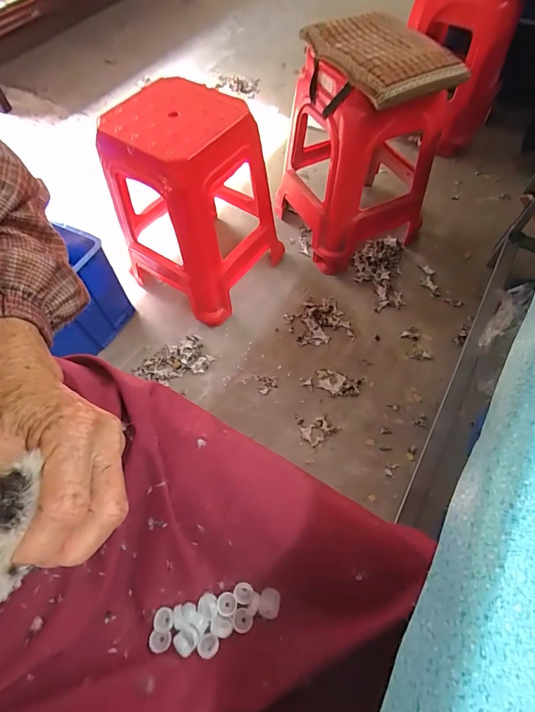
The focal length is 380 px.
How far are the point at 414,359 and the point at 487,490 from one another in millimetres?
956

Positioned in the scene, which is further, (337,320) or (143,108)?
(337,320)

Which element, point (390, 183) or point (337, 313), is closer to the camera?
point (337, 313)

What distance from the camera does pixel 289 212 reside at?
1374 millimetres

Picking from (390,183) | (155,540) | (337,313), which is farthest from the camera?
(390,183)

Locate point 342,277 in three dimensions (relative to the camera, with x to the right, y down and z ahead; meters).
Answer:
(0.251, -0.263, 1.250)

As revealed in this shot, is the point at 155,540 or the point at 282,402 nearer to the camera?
the point at 155,540

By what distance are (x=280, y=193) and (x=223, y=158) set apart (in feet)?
1.779

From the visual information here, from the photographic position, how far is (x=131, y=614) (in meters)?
0.311

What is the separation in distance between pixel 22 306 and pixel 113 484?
15.2cm

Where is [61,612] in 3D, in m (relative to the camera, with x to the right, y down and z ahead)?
(-0.153, 0.191, 0.279)

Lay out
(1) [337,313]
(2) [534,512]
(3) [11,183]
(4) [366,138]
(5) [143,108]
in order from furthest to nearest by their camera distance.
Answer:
(1) [337,313]
(4) [366,138]
(5) [143,108]
(3) [11,183]
(2) [534,512]

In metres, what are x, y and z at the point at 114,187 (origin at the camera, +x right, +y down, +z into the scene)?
(-0.402, -0.442, 0.985)

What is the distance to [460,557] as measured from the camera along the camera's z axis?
0.623 ft

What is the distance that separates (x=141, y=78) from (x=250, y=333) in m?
1.646

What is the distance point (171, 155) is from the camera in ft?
2.656

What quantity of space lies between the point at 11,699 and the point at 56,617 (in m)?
0.050

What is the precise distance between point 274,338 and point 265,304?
12.4 cm

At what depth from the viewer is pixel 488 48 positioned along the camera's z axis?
1.300 meters

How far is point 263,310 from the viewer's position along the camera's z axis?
1.185 m

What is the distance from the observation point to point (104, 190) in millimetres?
1937

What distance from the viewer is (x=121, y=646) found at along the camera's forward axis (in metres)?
0.298

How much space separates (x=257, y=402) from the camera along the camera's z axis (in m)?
1.046
